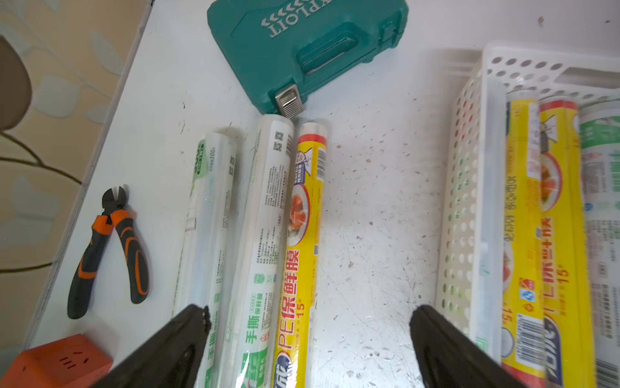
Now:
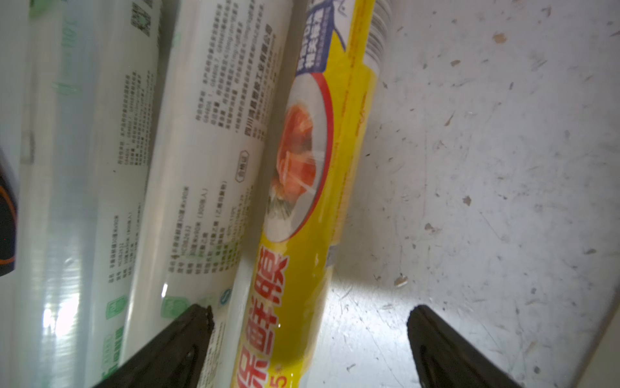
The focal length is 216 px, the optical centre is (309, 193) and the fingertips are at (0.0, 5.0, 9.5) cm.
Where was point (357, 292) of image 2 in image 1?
[332, 275]
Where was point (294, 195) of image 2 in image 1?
[298, 226]
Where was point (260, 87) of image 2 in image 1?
[283, 190]
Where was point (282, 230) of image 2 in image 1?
[295, 240]
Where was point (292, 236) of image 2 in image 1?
[299, 242]
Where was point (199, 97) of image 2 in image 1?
[265, 197]
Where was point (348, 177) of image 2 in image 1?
[318, 218]
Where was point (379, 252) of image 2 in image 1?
[338, 253]
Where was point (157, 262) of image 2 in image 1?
[252, 260]
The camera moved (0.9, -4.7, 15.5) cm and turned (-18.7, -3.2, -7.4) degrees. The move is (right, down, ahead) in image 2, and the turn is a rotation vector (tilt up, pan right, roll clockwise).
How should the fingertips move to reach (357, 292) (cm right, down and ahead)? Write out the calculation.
Same point in image 1: (332, 275)
Lens distortion: small
With the camera's turn undone = (332, 275) rotated by (18.7, 3.2, 7.4) degrees = (337, 204)
Parallax in y = 204 - 292 = -88 px
Pixels from centre = 204 - 193 = 11 px
Depth = (focal length · move down - pixels from centre · move ahead) / parallax = (216 · (-4.7) - 11 · 15.5) / (-88) = (-1015.2 - 170.5) / (-88) = -1185.7 / (-88) = 13.5 cm
Right of the camera ≈ 3.0 cm
Down from the camera ≈ 5.8 cm
From the fingertips = (right, down, depth) - fingertips = (3.0, 5.8, 13.5) - (0.0, 5.0, 9.5) = (3.0, 0.8, 4.0) cm
Is that point where the fingertips would close? no
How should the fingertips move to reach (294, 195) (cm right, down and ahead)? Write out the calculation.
Same point in image 1: (298, 226)
Lens distortion: small, but non-square pixels can throw off triangulation
Depth ≈ 9.2 cm
Right of the camera = (x - centre x) · depth / focal length = (294 - 309) · 9.2 / 216 = -0.6 cm
Down from the camera = (y - centre y) · depth / focal length = (195 - 193) · 9.2 / 216 = 0.1 cm
From the fingertips = (right, down, depth) - fingertips = (-0.6, 0.1, 9.2) - (0.0, 5.0, 9.5) = (-0.6, -4.9, -0.3) cm
Is that point where the fingertips would close? no
